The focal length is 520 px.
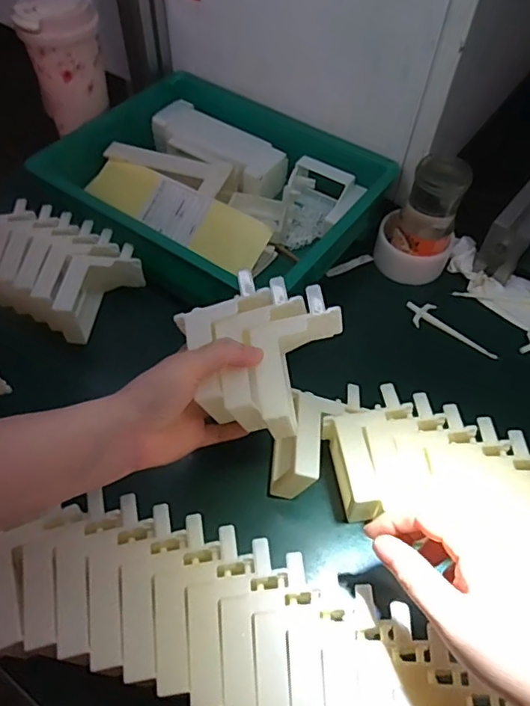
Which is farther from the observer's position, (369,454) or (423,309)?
(423,309)

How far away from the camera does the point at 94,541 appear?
375mm

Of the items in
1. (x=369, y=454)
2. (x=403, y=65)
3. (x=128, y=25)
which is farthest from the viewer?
(x=128, y=25)

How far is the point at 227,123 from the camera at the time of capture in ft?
2.398

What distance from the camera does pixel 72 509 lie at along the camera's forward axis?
38.7 cm

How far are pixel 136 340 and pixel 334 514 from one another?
0.284m

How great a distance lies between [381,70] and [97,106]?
355 millimetres

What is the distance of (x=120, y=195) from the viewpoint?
0.648m

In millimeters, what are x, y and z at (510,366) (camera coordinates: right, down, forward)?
(257, 14, 543)

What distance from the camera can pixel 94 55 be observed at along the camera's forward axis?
24.31 inches

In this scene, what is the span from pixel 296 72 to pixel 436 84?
7.33 inches

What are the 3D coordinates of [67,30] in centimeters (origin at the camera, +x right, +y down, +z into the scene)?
(-21.9, -35.9, 57.6)

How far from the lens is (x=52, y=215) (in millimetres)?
580

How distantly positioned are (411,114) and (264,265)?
228 mm

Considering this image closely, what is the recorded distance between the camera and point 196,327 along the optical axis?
396 mm

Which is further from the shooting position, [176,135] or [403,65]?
[176,135]

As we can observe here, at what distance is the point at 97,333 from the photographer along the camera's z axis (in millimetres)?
564

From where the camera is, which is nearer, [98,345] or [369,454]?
[369,454]

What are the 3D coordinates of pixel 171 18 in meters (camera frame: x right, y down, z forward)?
(-0.121, -0.436, 0.676)

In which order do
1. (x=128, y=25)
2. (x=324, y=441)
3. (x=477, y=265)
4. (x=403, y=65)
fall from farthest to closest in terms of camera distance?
(x=128, y=25) → (x=477, y=265) → (x=403, y=65) → (x=324, y=441)

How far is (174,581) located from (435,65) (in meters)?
0.527

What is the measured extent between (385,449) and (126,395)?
214mm

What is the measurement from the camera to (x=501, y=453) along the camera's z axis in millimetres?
428
